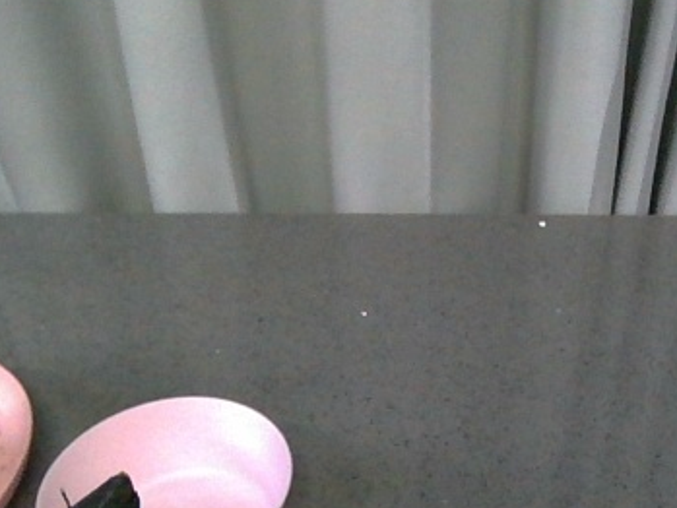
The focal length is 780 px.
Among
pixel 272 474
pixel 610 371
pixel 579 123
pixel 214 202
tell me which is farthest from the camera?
pixel 214 202

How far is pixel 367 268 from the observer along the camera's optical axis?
640mm

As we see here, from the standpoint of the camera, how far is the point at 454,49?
2.128 ft

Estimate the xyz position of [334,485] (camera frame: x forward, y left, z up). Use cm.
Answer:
(42.0, 0.2, -12.8)

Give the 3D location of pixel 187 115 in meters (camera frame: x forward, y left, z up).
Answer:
(0.703, 0.132, 0.121)

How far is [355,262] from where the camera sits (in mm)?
648

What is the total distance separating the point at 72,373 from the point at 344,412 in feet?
0.625

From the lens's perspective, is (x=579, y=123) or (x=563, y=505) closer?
(x=563, y=505)

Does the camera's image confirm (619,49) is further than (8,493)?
Yes

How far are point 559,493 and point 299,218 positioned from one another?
39.9cm

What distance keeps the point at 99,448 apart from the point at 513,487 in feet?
0.730

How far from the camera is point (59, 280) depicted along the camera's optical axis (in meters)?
0.644

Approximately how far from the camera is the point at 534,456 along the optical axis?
16.97 inches

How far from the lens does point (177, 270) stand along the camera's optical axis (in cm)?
64.9

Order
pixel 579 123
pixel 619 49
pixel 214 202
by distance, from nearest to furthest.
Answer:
pixel 619 49 → pixel 579 123 → pixel 214 202

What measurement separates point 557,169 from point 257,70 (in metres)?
0.280

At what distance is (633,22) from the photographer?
61.4cm

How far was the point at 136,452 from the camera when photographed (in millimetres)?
419

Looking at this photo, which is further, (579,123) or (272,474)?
(579,123)

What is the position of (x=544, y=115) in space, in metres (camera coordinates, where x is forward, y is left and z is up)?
(0.673, -0.179, 0.120)

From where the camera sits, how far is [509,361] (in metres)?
0.513

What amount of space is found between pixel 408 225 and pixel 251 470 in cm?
34.8

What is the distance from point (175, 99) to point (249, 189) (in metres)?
0.109
